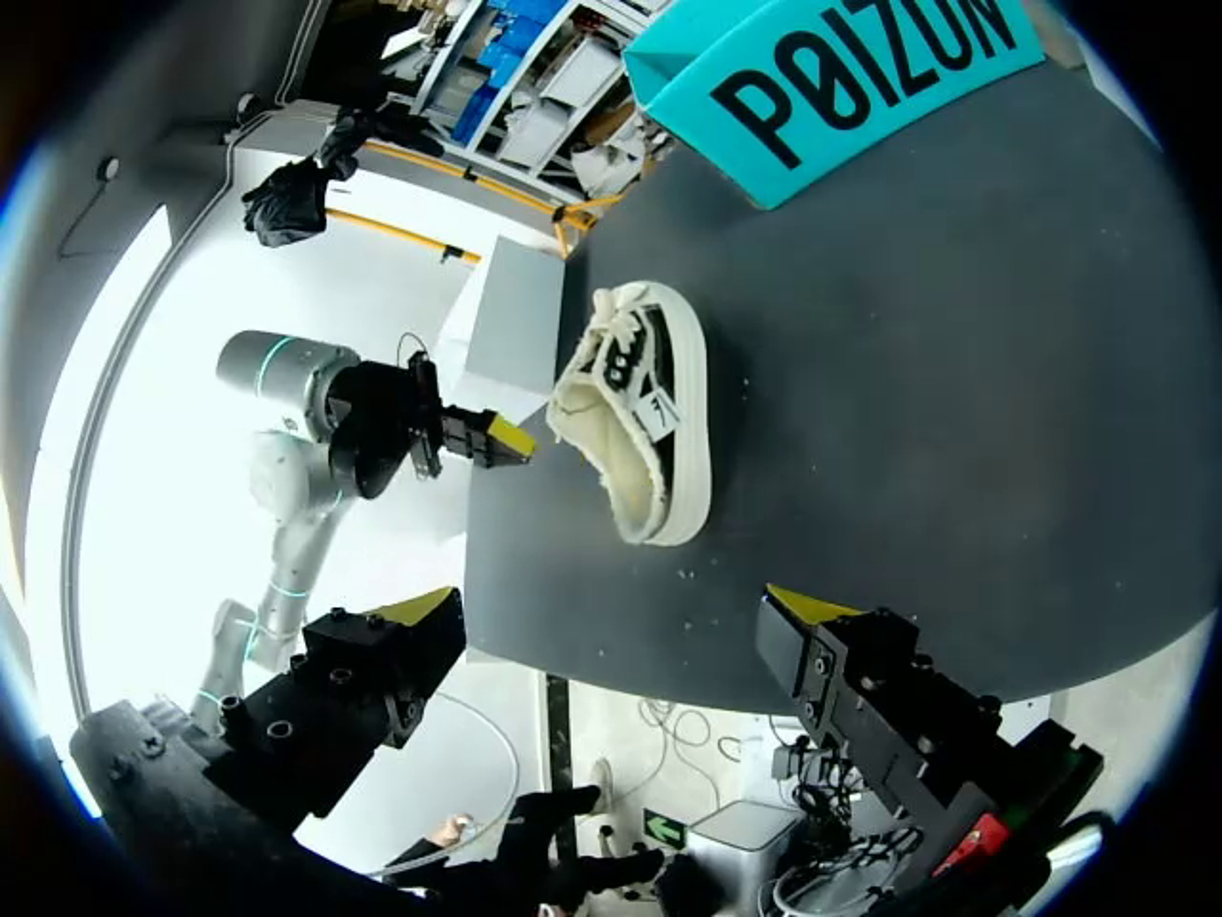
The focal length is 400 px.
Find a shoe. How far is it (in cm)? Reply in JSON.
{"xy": [631, 400], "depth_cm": 30.5}
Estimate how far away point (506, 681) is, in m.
1.580
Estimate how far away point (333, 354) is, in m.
0.295
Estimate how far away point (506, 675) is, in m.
1.588
